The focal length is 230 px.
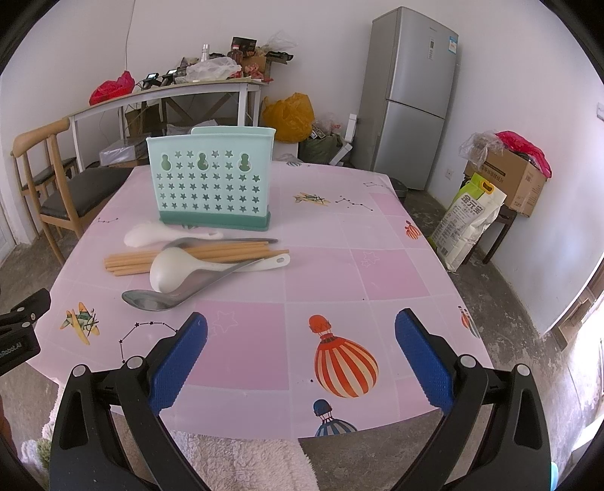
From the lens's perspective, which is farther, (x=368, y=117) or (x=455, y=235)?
(x=368, y=117)

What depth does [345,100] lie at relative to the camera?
5.994 feet

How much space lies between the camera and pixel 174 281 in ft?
0.746

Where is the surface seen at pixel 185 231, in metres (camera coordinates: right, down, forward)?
(-0.170, -0.027, 0.320)

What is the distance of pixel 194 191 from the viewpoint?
300 mm

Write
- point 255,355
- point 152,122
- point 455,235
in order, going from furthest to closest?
point 152,122, point 455,235, point 255,355

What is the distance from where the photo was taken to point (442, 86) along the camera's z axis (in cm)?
125.4

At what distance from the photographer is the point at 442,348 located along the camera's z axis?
0.070 m

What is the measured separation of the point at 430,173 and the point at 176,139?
2.156m

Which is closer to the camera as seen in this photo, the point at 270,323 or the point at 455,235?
the point at 270,323

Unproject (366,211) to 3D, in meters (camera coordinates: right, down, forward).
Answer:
(0.128, -0.073, 0.427)

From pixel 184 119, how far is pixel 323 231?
187.4 centimetres

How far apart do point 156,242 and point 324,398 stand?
29.2 cm

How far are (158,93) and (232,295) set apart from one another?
1.065m

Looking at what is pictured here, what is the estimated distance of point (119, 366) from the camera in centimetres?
14.9

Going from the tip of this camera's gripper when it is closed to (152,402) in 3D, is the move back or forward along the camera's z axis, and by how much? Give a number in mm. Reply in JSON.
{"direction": "back", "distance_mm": 79}

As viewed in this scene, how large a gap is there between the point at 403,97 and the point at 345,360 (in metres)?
1.852

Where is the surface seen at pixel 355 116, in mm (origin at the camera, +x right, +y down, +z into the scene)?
(506, -1194, 1794)

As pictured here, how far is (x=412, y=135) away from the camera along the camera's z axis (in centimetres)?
154.2

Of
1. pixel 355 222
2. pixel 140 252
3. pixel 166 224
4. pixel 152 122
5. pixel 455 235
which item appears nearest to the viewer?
pixel 140 252

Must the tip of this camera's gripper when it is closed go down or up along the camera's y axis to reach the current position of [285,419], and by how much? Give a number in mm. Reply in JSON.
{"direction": "down", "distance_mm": 98}

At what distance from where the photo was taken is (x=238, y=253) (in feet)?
0.947

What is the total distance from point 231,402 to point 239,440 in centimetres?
3.5

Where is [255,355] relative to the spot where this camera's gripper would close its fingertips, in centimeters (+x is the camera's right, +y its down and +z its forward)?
(-4.0, 5.9, 6.3)

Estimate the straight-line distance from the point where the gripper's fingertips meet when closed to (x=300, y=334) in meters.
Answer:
0.098

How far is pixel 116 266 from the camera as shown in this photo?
23.7 centimetres
